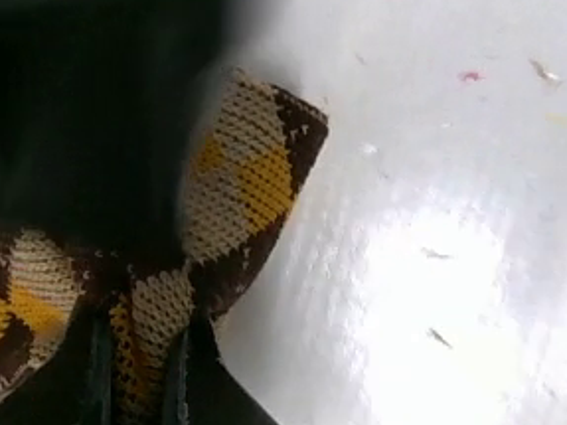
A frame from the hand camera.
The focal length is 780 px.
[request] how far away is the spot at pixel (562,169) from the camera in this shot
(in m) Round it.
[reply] Roughly 0.17 metres.
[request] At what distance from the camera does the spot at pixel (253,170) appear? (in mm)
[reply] Depth: 132 millimetres.
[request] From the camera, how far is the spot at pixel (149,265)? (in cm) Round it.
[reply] Around 13 centimetres.
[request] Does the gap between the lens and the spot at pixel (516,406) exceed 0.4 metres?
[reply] no
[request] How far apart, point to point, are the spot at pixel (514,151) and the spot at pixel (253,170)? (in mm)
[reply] Best guess: 62 millimetres.
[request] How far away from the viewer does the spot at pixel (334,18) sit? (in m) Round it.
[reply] Roughly 0.16 metres.
